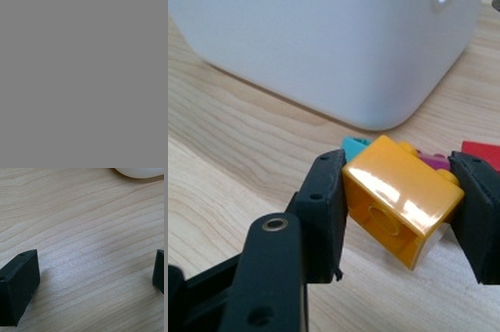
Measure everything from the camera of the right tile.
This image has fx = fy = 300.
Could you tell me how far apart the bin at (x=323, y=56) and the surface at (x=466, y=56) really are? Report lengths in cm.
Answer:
16.1 centimetres
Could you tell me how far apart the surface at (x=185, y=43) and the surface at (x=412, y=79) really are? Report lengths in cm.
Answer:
28.6 centimetres
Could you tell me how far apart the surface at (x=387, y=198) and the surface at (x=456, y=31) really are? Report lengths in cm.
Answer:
17.8 centimetres
